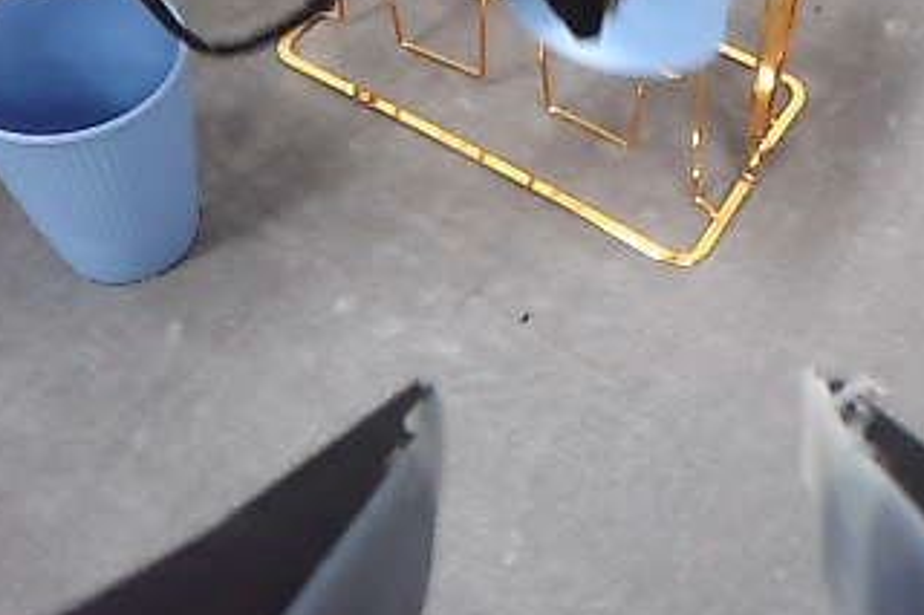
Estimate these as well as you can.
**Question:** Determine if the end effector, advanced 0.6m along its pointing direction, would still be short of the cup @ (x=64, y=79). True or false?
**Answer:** False.

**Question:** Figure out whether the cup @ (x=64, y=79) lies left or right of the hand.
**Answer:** It's left for the cup @ (x=64, y=79).

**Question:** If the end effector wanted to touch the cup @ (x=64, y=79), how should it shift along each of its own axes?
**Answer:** Go 0.226m left, 0.081m down and 0.369m forward.

